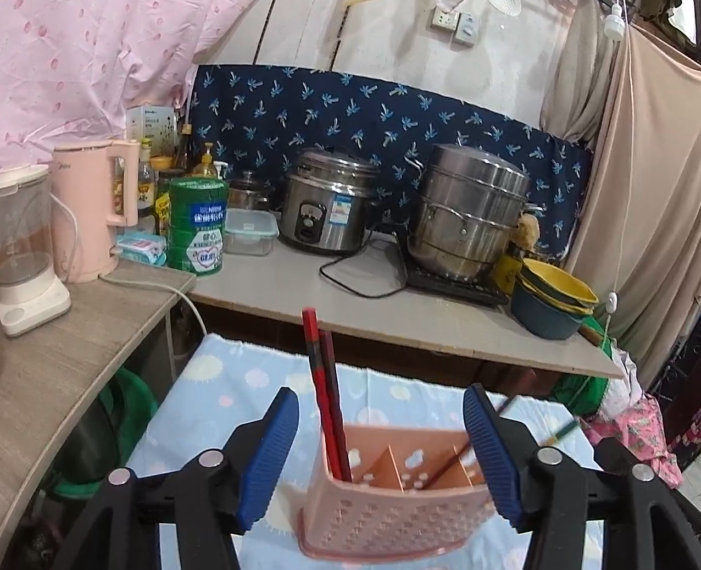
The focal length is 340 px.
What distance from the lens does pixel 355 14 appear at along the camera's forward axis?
0.92 metres

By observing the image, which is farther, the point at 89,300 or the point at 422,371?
the point at 422,371

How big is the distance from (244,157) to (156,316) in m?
0.80

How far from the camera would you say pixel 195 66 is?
89.8 centimetres

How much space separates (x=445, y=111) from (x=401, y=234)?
1.487 feet

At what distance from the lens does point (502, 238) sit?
2.521 feet

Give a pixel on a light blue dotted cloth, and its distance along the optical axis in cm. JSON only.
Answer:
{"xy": [246, 380], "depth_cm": 44.7}

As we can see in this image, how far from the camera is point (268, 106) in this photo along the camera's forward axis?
0.99 m

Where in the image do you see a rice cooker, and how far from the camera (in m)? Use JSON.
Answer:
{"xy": [329, 204], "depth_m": 0.826}

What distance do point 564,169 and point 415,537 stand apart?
1.19m

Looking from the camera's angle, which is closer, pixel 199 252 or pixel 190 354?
pixel 199 252

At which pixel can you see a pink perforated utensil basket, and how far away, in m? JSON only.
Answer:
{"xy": [395, 501], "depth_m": 0.198}

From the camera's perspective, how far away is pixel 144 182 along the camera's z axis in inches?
29.45

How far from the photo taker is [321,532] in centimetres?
22.4

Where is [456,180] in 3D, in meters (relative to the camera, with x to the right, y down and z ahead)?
(0.237, -0.243, 0.720)

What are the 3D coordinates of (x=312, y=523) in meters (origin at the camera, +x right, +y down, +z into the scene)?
(-0.035, 0.192, 0.224)

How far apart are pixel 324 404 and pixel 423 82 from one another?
3.821 ft

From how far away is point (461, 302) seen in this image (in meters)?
0.83

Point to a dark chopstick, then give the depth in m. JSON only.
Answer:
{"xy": [457, 456], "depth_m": 0.265}

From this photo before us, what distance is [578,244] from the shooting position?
0.98 metres

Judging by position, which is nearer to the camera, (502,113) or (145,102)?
(145,102)

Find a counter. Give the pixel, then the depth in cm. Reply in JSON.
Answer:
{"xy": [433, 325], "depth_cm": 68.9}

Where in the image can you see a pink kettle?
(87, 209)
